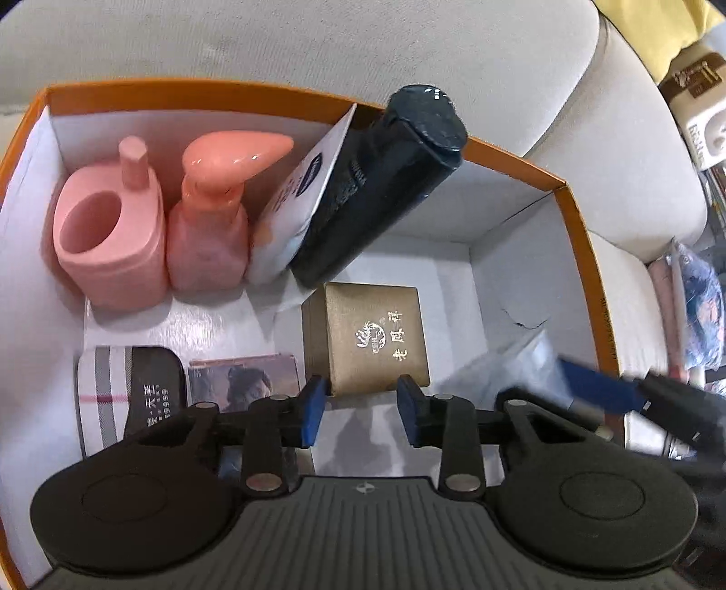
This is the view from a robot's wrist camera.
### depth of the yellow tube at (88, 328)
I'd need a view that shows the yellow tube, and this one doesn't.

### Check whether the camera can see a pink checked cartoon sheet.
No

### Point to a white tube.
(301, 200)

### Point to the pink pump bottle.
(211, 226)

